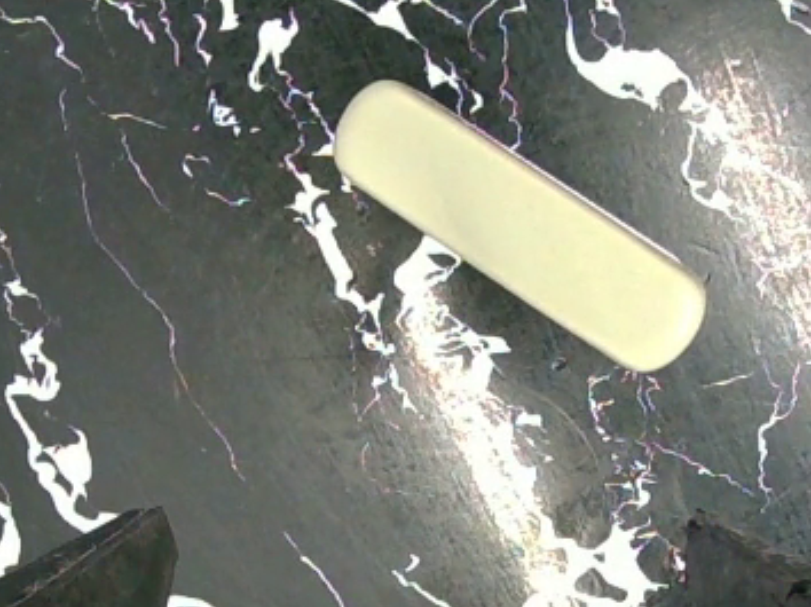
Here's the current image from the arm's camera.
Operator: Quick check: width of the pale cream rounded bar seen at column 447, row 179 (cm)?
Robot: 2.8
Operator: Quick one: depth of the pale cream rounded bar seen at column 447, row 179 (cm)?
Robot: 22.2
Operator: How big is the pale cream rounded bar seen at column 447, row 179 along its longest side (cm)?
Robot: 10.4
